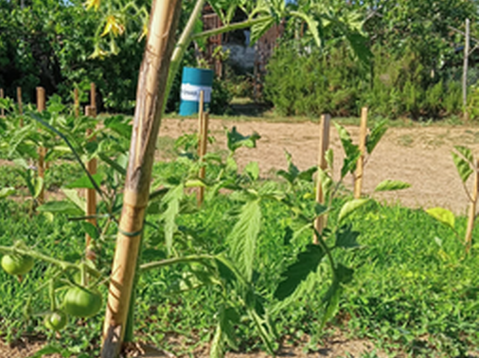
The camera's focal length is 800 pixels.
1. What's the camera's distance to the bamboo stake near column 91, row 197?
3.56 metres
